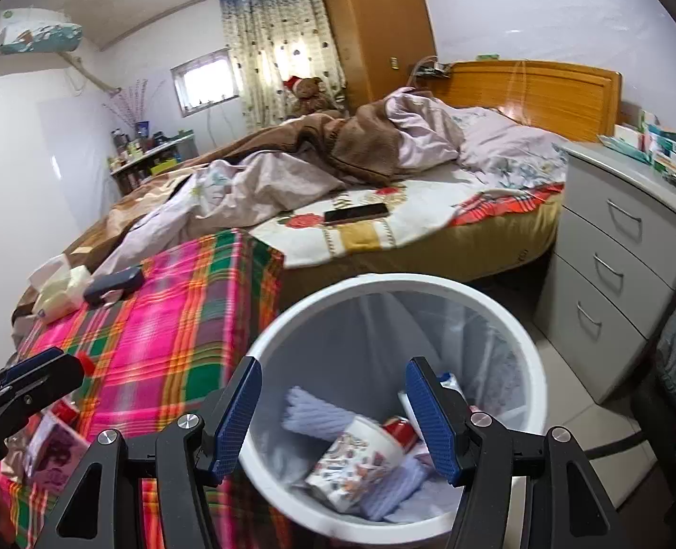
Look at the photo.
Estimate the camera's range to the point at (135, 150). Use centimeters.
About 193.5 centimeters.
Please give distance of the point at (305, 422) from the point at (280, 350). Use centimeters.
Looks like 6.8 centimeters.
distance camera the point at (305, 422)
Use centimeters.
Its depth is about 22.9 centimeters.
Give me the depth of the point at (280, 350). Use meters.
The camera is 0.255 meters from the point at (280, 350).
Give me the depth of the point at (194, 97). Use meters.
It's about 2.093 meters away.
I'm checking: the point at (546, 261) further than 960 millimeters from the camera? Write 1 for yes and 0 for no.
0
